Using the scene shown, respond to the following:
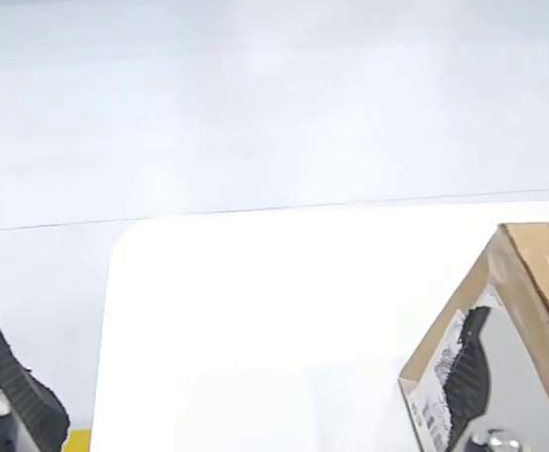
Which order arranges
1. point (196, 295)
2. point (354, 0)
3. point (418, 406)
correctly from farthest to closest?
1. point (354, 0)
2. point (196, 295)
3. point (418, 406)

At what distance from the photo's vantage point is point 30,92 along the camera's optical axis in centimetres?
169.5

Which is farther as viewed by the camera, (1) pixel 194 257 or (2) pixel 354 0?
(2) pixel 354 0

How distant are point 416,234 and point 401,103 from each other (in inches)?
56.54

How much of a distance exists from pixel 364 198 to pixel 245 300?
3.597 feet

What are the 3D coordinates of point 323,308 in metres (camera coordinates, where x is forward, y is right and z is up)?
(0.372, 0.039, -0.065)

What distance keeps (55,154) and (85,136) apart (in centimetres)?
11.8

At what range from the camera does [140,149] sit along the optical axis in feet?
4.973

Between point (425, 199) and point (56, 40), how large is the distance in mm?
1567

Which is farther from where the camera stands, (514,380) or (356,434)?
(356,434)

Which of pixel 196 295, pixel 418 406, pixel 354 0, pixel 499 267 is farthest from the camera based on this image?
pixel 354 0

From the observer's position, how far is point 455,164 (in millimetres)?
1553

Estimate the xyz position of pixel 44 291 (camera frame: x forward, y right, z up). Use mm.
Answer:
(1133, -576, -161)

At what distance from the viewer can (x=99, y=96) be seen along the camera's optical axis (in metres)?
1.696

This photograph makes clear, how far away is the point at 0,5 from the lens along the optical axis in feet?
7.002

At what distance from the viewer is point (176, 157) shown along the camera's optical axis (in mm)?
1500

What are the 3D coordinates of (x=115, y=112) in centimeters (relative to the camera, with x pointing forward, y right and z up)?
(164.0, -54.6, 39.1)

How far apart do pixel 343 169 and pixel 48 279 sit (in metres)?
0.909

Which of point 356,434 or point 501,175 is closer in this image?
point 356,434

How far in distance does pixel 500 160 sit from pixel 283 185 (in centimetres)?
70.5

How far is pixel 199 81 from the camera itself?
1.788 metres

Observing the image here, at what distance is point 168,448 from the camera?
28.9 centimetres

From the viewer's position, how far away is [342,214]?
442 millimetres
